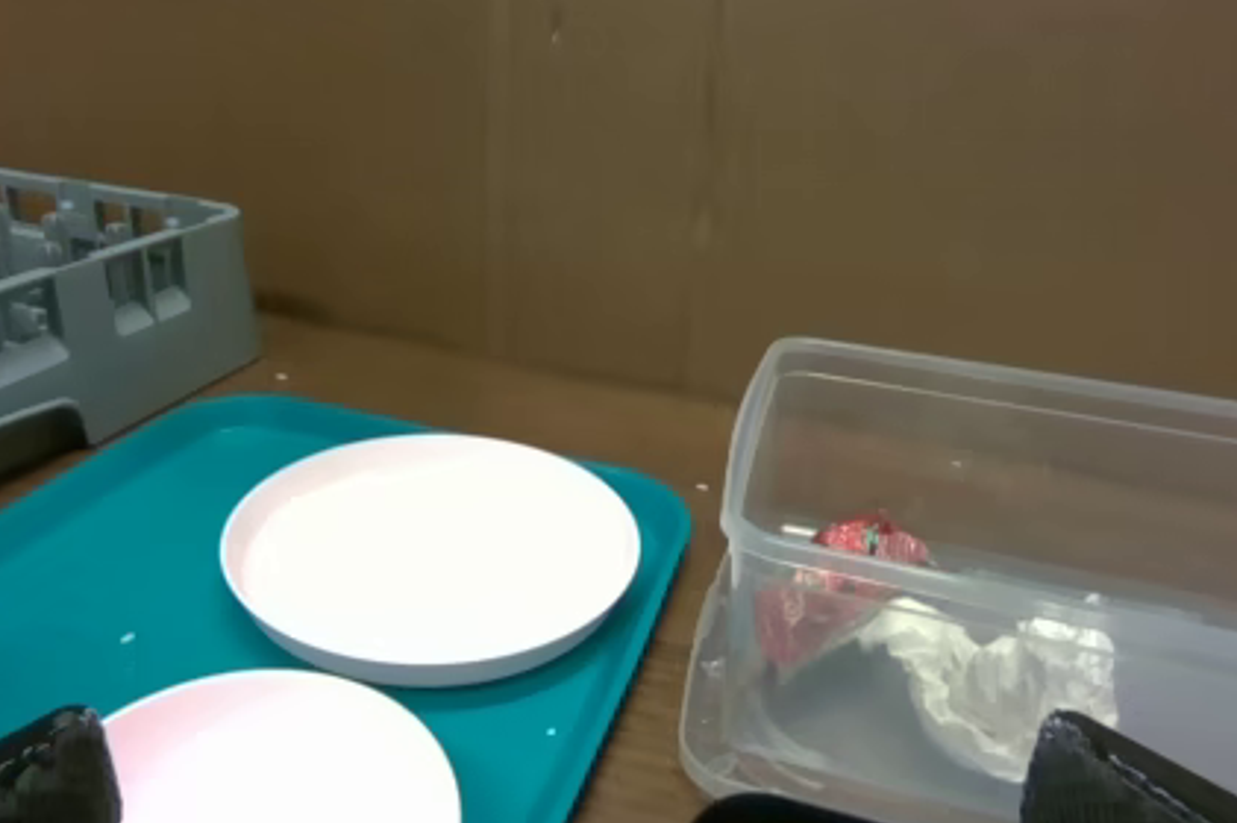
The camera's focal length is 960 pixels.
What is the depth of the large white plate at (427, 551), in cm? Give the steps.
True size ~ 17.9 cm
Edges: (221, 559), (636, 559)
Size in pixels = 636 - 221 = 415 px
Depth = focal length * true size / size in pixels = 960 * 17.9 / 415 = 41.4 cm
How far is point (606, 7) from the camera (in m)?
0.567
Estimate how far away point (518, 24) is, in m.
0.590
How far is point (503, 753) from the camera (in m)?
0.341
